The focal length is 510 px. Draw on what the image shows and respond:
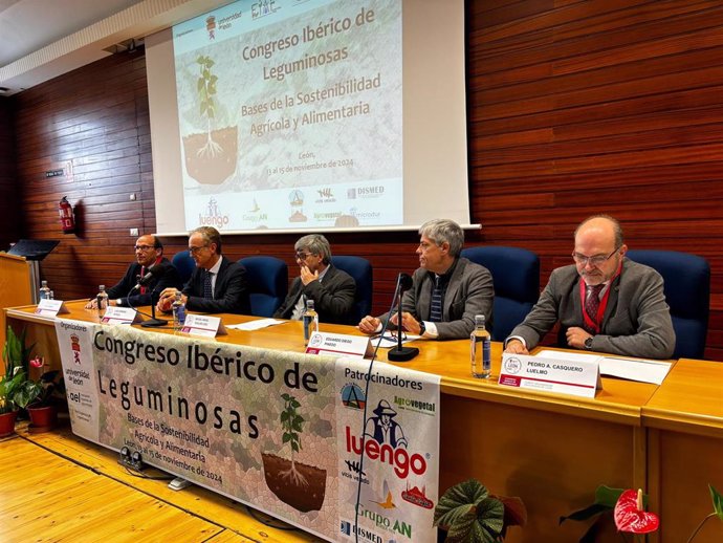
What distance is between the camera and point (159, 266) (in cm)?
323

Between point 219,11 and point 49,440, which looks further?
point 219,11

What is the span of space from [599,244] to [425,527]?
1.01 meters

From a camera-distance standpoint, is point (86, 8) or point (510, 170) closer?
point (510, 170)

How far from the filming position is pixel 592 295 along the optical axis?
1721 millimetres

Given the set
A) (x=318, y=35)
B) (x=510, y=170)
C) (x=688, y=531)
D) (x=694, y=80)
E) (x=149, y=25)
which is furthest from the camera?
(x=149, y=25)

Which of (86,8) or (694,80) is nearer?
(694,80)

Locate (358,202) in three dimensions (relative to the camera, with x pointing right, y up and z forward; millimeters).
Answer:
(-18, 462, 3398)

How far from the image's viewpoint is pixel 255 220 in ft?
13.1

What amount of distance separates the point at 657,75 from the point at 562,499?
7.14ft

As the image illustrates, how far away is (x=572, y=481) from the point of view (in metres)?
1.17

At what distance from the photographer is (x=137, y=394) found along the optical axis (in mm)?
2123

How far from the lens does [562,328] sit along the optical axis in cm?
185

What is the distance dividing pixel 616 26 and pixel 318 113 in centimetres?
187

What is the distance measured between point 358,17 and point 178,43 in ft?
6.14

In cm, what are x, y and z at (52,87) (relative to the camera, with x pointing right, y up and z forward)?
(-354, 211, 579)

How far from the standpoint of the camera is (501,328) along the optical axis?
7.39ft

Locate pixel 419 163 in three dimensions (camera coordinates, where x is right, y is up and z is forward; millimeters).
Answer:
(358, 667, 3107)

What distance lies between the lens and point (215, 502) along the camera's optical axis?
1.92m

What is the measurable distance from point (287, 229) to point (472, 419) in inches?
106

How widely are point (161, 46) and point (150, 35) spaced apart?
203mm

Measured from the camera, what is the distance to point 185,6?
394 cm

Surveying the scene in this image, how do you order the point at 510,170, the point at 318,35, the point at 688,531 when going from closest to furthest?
the point at 688,531
the point at 510,170
the point at 318,35
